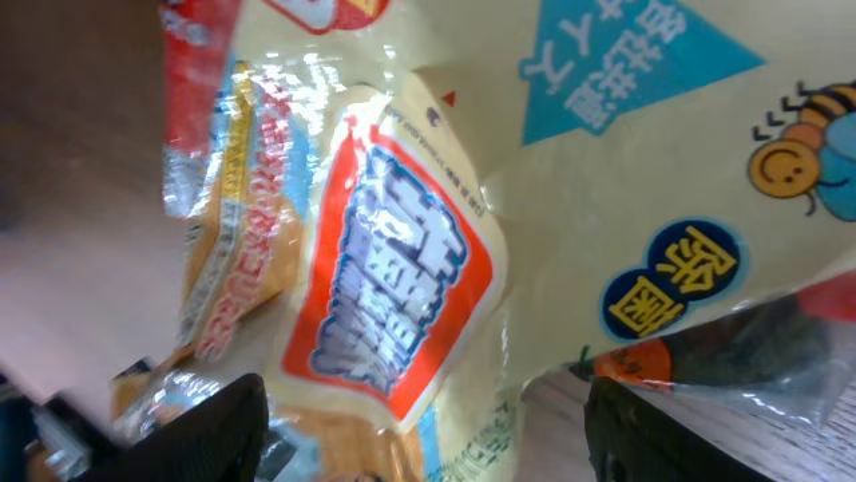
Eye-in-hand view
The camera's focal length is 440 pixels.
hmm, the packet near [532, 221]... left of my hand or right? right
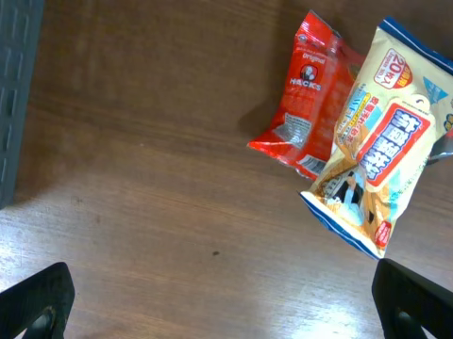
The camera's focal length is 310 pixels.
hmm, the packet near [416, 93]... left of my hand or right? right
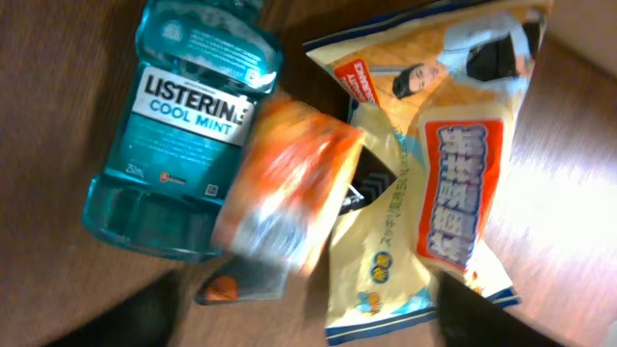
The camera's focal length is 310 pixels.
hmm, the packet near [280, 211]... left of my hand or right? left
